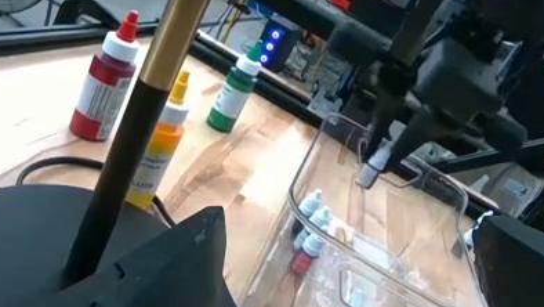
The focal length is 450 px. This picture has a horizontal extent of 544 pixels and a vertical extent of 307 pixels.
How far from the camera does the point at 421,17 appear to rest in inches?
13.56

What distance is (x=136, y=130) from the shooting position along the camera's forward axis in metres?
0.204

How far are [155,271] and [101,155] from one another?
37.9cm

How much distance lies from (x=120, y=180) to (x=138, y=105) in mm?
39

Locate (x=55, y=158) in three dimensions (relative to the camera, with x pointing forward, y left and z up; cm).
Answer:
(37.9, 17.4, -0.4)

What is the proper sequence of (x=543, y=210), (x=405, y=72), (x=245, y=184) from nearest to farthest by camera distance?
(x=405, y=72), (x=245, y=184), (x=543, y=210)

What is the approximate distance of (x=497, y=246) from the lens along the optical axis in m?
0.092

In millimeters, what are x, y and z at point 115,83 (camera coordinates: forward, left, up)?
(416, 140, 63)

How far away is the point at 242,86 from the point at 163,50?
39.0 cm

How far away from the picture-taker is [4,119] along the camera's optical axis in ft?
1.331

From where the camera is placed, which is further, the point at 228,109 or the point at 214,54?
the point at 214,54

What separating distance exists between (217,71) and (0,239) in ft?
1.920

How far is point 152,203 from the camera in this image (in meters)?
0.391

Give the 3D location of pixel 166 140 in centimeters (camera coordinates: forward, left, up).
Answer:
(36.0, 8.2, 1.0)

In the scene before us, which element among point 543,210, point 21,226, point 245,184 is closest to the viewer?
point 21,226

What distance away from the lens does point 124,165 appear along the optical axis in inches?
8.34

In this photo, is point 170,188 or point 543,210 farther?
point 543,210

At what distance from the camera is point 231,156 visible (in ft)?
1.761

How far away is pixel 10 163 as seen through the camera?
0.360m

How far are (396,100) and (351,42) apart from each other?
0.063 m

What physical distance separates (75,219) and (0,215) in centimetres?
3.8

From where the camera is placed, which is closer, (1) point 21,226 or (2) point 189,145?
(1) point 21,226

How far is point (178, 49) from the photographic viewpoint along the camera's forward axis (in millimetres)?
190
